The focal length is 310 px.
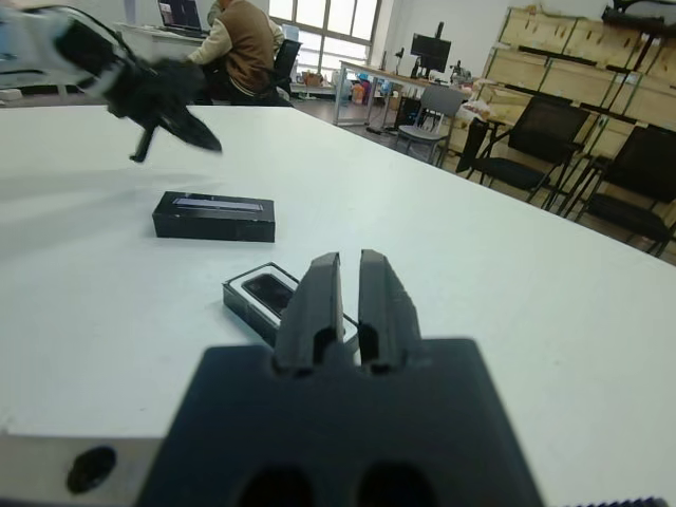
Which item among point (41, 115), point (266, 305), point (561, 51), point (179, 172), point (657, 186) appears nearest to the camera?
point (266, 305)

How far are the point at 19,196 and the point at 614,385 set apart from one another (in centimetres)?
59.3

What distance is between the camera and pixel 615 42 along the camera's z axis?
6.867ft

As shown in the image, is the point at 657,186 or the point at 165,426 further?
the point at 657,186

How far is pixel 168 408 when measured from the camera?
17.7 cm

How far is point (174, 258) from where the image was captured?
0.929ft

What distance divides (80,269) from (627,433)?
43.4cm

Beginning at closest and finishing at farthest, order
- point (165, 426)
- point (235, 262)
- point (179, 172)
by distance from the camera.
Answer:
point (165, 426), point (235, 262), point (179, 172)

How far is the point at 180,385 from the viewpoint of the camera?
189 millimetres

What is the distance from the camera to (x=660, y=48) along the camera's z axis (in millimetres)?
1903

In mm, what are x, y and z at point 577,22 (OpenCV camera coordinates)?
(1674, -1819, 2219)

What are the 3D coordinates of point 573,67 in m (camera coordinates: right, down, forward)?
(1.688, -1.535, 2.313)

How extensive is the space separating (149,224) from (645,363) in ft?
1.661

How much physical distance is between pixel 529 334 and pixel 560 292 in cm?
11.7

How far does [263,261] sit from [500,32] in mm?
3307

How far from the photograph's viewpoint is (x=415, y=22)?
3903 millimetres

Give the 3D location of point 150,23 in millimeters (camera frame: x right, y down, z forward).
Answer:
(-1445, -1806, 2233)

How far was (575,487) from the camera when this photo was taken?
183 millimetres

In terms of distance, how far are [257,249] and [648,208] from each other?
2.762 m

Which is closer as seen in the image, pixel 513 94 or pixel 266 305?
pixel 266 305

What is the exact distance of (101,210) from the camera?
322mm

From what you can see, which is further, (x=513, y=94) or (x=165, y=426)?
(x=513, y=94)

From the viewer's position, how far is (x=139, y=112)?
0.354 m
